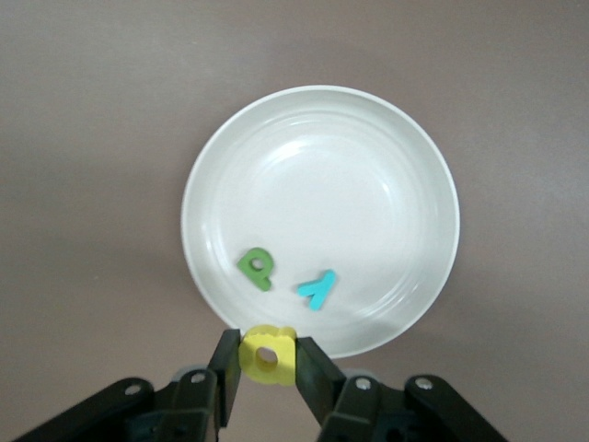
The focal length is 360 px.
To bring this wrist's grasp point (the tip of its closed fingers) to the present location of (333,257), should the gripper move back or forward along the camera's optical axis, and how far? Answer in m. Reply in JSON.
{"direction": "forward", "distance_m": 0.116}

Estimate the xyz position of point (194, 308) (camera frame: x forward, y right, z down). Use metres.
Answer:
(0.297, -0.085, 0.072)

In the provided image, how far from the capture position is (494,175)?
267 millimetres

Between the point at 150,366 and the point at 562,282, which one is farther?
the point at 150,366

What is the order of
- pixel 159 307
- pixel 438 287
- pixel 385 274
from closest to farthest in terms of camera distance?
pixel 438 287 → pixel 385 274 → pixel 159 307

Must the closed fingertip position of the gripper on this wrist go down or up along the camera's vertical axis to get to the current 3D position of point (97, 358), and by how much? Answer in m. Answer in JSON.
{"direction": "down", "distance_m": 0.060}

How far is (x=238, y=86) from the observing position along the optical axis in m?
0.267

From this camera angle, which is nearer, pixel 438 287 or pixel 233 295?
pixel 438 287

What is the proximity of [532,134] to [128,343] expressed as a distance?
364mm

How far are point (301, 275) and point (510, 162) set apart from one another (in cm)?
18.0

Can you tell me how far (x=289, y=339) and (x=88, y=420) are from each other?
7.4 cm

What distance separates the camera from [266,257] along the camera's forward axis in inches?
10.88

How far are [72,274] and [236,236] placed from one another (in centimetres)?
14.8

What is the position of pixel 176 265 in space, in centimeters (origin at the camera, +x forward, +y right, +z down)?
(29.2, -9.9, 3.5)

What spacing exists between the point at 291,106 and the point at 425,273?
0.156 m

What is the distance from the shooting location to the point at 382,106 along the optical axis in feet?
0.791

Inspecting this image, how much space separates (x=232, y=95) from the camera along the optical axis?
26.8cm

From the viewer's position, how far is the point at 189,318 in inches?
11.76

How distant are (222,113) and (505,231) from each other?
0.235 m

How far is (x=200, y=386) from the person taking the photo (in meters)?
0.112

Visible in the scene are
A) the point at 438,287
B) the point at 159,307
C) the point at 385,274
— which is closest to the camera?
the point at 438,287

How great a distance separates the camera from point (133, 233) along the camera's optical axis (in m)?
0.289

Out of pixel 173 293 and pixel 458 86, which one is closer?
pixel 458 86

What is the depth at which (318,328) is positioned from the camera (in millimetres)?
284

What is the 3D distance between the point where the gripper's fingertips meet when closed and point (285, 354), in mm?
19

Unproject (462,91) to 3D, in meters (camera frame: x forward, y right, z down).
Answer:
(0.258, 0.121, -0.096)

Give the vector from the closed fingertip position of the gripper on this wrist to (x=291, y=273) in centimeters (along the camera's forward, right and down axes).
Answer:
(12.0, 0.6, -1.9)
